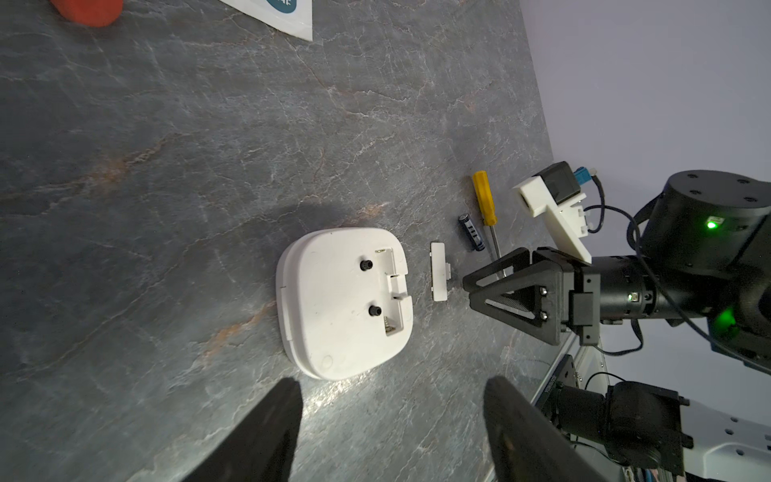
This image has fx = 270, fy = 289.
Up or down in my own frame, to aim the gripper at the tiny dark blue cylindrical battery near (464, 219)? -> down
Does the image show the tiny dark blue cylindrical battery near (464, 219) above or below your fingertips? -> above
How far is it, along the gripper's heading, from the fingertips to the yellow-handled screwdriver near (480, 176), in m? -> 0.274 m
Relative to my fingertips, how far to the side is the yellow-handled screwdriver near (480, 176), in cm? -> 11.5 cm to the right
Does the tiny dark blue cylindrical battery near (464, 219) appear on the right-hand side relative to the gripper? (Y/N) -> Y
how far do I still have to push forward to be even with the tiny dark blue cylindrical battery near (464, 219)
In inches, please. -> 9.1 in
